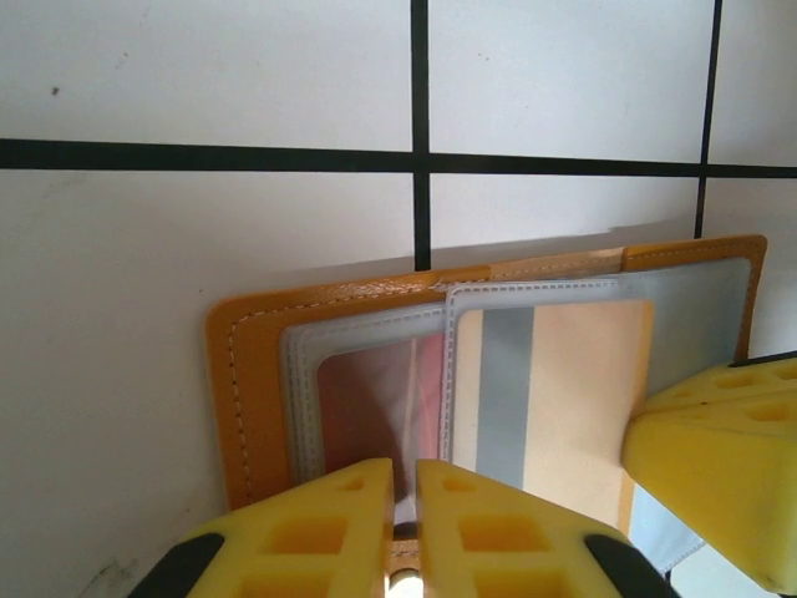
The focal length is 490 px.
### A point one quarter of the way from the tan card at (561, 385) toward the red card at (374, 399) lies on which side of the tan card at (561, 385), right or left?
left

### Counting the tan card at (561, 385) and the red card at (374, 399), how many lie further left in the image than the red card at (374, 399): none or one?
none

